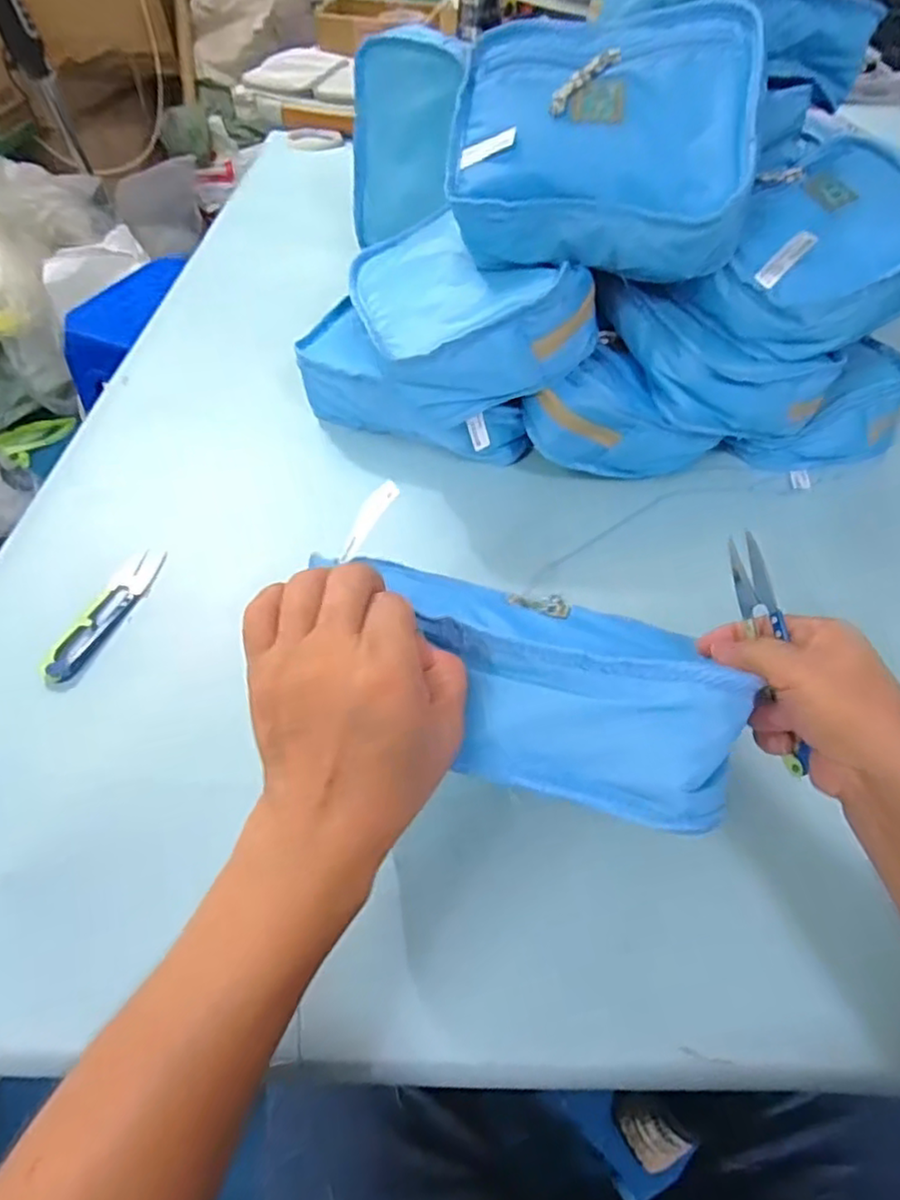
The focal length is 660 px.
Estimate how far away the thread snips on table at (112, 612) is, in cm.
47.5
